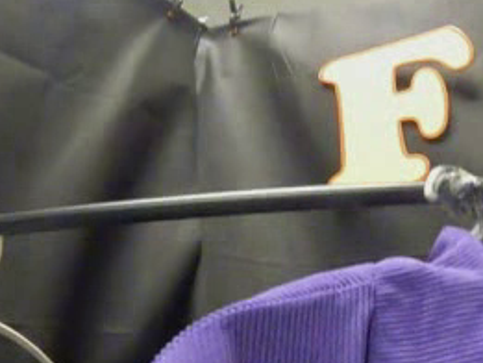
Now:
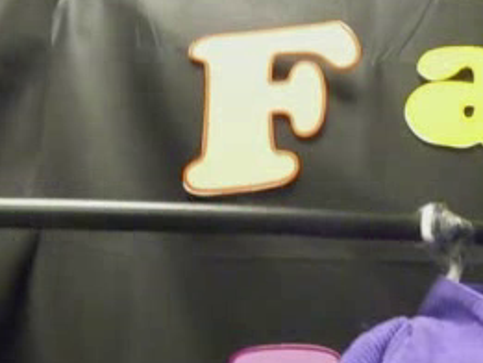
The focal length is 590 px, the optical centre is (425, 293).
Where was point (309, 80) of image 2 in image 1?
[430, 84]
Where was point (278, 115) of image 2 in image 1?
[405, 121]
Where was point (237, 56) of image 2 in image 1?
[362, 73]
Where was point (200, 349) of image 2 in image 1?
hidden
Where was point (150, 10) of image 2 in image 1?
[281, 44]
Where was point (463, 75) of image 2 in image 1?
out of view
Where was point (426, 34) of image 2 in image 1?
out of view
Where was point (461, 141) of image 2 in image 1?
out of view
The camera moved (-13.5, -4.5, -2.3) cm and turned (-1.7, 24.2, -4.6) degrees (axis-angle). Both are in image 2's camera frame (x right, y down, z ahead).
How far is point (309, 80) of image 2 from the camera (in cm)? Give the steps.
In image 1: (430, 84)
Lens distortion: too large to triangulate
Depth by eye: about 81.1 cm
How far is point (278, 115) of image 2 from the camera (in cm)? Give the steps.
In image 1: (405, 121)
Lens distortion: too large to triangulate
Depth by eye: about 79.4 cm
